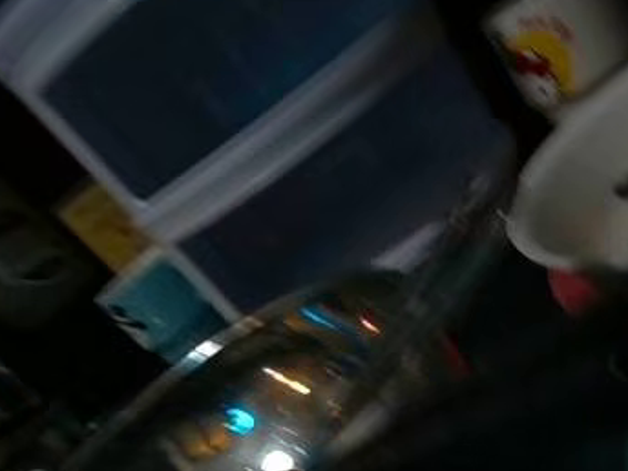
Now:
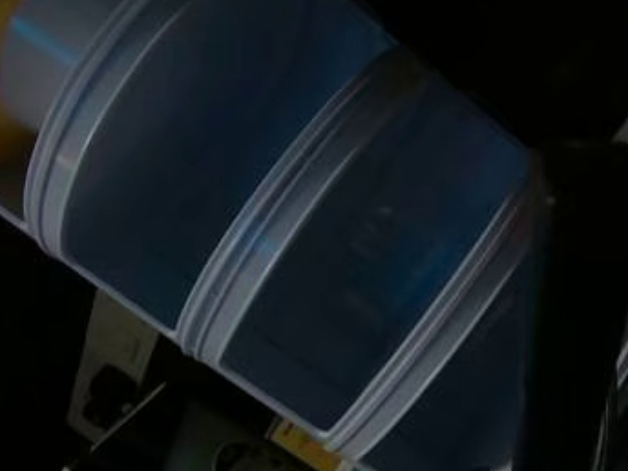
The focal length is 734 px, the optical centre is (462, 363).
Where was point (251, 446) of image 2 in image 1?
[31, 218]
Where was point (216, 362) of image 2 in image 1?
[26, 90]
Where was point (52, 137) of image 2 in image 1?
out of view
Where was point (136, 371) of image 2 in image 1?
out of view
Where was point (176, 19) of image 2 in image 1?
out of view
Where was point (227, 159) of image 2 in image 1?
out of view
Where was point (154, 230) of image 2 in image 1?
out of view
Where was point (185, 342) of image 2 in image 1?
out of view
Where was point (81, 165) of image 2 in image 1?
out of view
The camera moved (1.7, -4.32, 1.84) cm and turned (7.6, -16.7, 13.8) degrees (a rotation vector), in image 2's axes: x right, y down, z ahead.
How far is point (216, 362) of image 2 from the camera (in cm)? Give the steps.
Match in image 1: (26, 90)
Lens distortion: small
Without the rotation = (26, 90) rotated by (-7.6, 16.7, -13.8) degrees = (253, 292)
Parallax in y = 292 − 362 = -70 px
Pixels from centre = 292 − 363 = -71 px
Depth = (focal length × move down − pixels from centre × move ahead) ÷ parallax = (734 × (-4.32) − (-71) × 1.84) ÷ (-70) = (-3170.88 − (-130.64)) ÷ (-70) = -3040.24 ÷ (-70) = 43.4 cm
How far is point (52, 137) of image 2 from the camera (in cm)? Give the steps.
Match in image 1: out of view, so can't triangulate
Depth ≈ 35.8 cm
